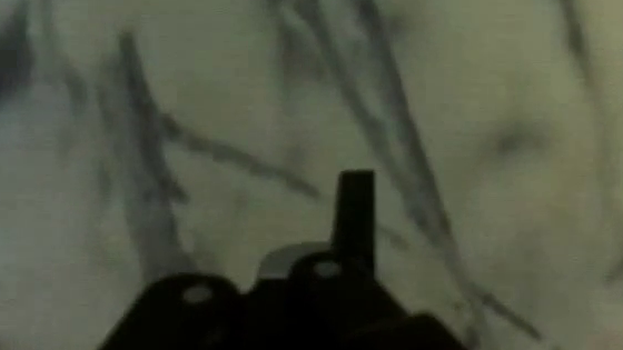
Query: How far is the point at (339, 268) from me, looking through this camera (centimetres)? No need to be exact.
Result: 12
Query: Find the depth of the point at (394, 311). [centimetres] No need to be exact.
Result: 11
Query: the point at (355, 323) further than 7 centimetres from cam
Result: Yes
